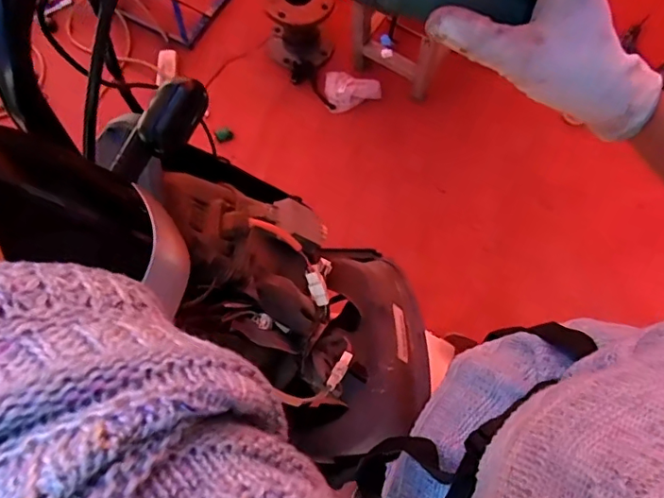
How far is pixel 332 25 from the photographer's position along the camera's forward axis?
157.4cm

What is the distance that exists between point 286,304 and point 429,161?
101.2cm

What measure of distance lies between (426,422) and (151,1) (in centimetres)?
154.3

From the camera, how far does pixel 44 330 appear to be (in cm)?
9.6

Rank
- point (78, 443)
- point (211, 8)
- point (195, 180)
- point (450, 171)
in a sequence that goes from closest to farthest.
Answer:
1. point (78, 443)
2. point (195, 180)
3. point (450, 171)
4. point (211, 8)

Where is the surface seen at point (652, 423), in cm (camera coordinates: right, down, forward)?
(10.9, 5.9, 18.0)

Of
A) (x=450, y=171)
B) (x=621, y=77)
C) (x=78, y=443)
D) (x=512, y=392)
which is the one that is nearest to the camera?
(x=78, y=443)

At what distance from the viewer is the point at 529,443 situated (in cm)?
21.1

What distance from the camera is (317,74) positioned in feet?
5.298

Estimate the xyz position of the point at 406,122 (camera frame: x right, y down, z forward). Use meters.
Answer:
(0.207, -0.349, 1.483)

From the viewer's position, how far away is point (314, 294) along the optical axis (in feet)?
1.957

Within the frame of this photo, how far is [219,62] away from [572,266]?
3.820 ft

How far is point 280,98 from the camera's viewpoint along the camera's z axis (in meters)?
1.616

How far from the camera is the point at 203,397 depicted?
0.090m

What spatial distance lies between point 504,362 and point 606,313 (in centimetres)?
105.9

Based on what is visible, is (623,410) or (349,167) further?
(349,167)

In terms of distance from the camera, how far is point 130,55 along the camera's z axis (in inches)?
64.70

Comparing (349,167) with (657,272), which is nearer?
(657,272)

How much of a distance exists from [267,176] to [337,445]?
101.8cm

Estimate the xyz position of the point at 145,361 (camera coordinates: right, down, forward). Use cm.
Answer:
(-3.2, 1.9, 9.2)

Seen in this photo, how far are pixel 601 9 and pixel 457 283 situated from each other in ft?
3.969

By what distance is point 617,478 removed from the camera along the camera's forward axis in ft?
0.532

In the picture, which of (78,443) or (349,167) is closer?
(78,443)
